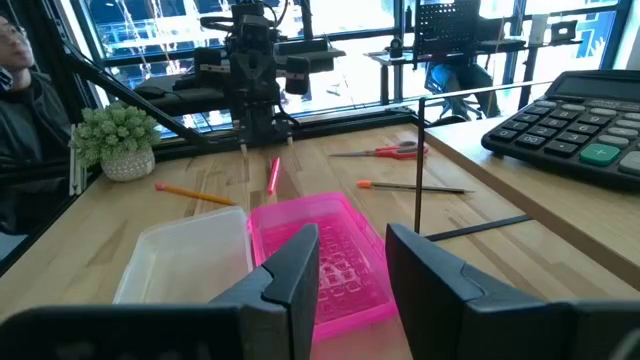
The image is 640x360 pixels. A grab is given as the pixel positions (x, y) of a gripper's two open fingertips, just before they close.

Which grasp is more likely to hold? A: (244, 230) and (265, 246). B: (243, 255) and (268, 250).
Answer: B

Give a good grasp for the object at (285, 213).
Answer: [[235, 245], [272, 231]]

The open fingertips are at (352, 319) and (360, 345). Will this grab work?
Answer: Yes

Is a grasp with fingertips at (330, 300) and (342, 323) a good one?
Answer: No

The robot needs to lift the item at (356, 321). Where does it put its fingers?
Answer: [[309, 340], [402, 322]]

